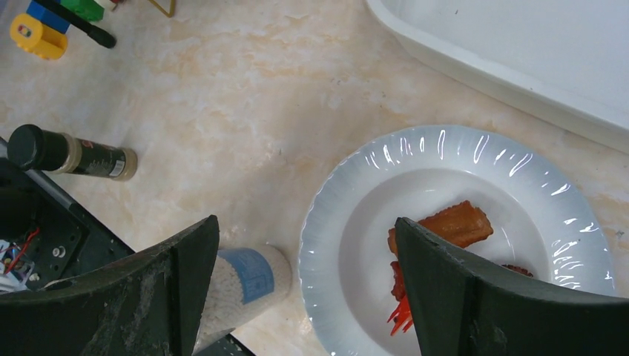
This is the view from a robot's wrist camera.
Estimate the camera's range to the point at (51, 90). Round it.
43 centimetres or so.

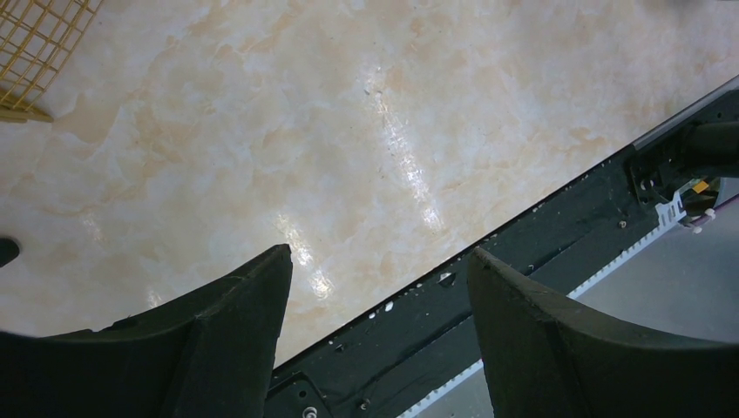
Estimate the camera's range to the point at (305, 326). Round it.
34 centimetres or so.

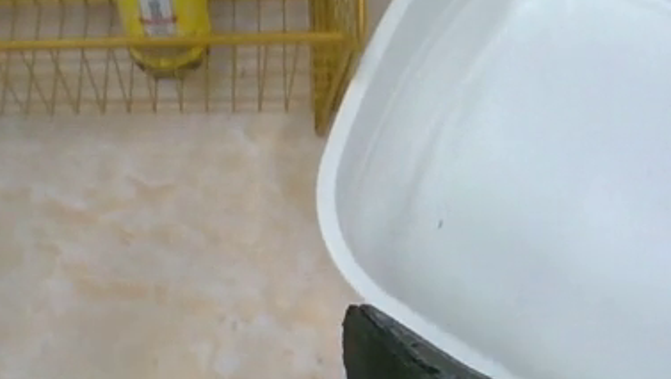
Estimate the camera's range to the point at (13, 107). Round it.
41 centimetres or so.

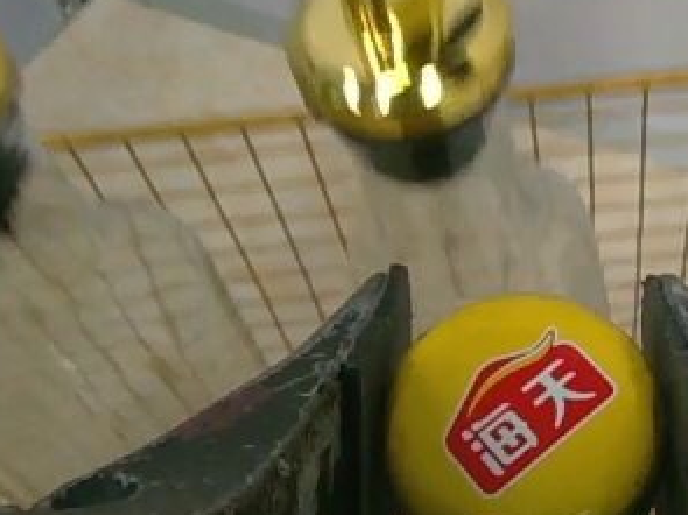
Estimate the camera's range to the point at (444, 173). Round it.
17 centimetres or so.

